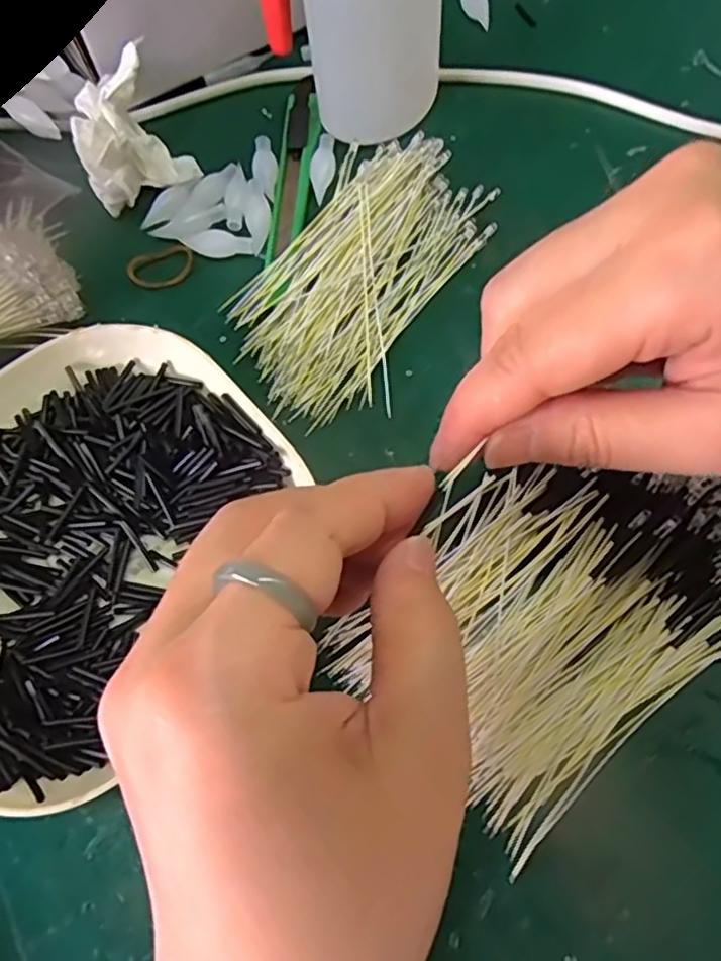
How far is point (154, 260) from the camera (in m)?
0.269
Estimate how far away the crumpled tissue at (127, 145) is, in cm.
27.5
